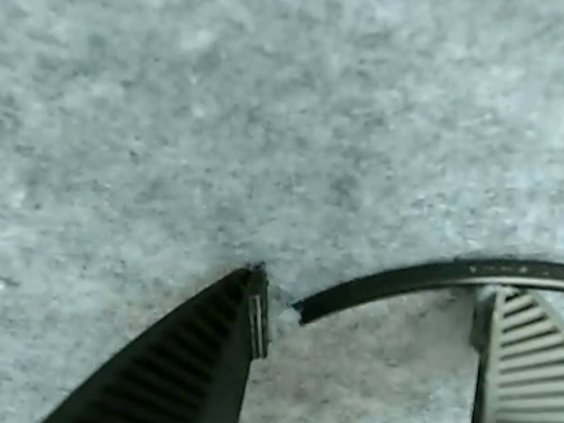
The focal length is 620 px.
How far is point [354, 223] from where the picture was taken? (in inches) About 4.2 inches.
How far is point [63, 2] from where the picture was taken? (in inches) About 3.1 inches.
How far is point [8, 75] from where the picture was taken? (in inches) About 3.5 inches.
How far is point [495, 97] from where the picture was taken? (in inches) About 3.4 inches.
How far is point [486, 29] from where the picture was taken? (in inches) About 3.1 inches.
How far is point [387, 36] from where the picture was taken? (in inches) About 3.2 inches.
